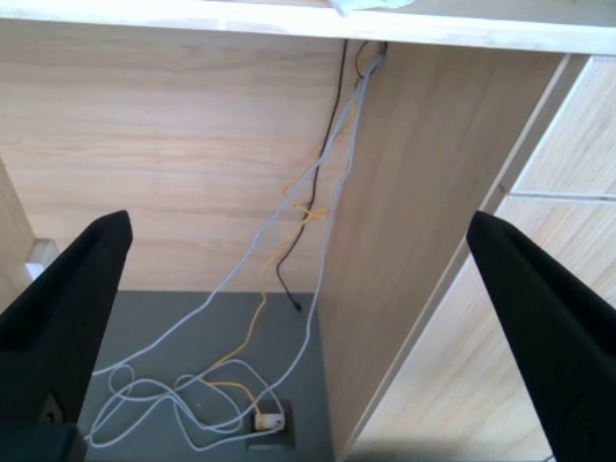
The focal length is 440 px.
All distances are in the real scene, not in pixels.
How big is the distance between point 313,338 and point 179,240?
1.414 feet

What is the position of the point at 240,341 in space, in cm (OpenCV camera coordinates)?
(-17.4, 29.1, 116.6)

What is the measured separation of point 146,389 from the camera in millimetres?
1058

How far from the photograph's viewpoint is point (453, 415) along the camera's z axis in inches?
30.16

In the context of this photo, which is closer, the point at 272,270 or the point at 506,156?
the point at 506,156

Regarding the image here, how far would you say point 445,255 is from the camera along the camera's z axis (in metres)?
0.53

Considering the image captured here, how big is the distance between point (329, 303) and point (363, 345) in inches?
11.27

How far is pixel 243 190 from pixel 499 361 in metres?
0.62

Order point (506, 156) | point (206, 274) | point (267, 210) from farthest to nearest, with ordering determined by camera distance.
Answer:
1. point (206, 274)
2. point (267, 210)
3. point (506, 156)

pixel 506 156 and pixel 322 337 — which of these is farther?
pixel 322 337

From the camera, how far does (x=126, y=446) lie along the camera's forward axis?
98.1 centimetres

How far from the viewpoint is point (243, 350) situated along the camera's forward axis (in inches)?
45.27

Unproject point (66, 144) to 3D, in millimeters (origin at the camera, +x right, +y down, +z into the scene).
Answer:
(-494, -176, 902)

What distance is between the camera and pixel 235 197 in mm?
1029

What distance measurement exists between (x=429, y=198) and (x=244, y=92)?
17.47 inches

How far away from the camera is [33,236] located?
104.5cm

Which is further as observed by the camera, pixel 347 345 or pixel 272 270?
pixel 272 270

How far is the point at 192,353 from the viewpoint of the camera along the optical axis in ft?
3.71

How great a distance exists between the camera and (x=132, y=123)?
881 mm

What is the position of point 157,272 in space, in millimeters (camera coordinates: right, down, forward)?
(-403, 115, 1190)

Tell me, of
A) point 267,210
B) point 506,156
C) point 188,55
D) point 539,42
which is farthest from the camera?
point 267,210

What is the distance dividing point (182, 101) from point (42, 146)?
315 mm

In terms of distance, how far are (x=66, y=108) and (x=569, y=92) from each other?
834mm
